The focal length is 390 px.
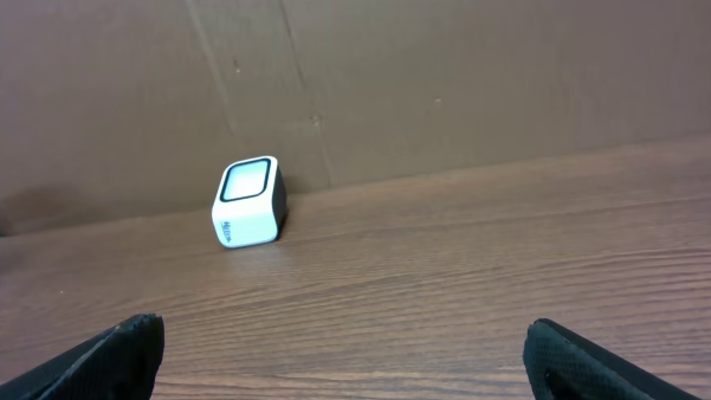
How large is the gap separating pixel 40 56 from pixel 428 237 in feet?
2.362

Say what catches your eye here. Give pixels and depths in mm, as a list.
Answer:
- back wall (441, 79): 557 mm

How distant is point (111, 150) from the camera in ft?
2.306

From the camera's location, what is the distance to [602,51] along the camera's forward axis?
0.511m

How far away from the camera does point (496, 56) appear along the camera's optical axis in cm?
53.3

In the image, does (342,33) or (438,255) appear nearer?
(438,255)

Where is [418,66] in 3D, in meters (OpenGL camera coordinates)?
(0.090, 0.192, -0.554)

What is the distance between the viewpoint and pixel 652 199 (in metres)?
0.431

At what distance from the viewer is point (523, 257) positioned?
1.287ft

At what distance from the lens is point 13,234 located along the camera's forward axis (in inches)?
33.31

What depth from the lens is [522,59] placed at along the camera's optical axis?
1.737 feet

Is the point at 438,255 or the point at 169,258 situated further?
the point at 169,258

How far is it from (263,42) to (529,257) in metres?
0.467

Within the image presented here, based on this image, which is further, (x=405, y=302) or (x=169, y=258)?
(x=169, y=258)

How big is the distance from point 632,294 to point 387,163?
0.379 metres

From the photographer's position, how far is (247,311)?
409 mm

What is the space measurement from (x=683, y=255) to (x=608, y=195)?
0.121 m

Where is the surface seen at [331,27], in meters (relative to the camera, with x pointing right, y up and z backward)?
(-0.034, 0.248, -0.547)
